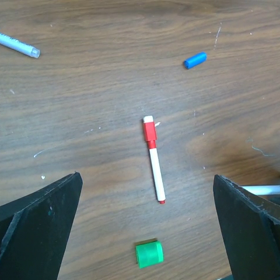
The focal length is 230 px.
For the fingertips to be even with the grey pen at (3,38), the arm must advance 17 cm.
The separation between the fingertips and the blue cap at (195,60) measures 22 cm.
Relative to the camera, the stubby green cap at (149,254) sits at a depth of 27 cm.
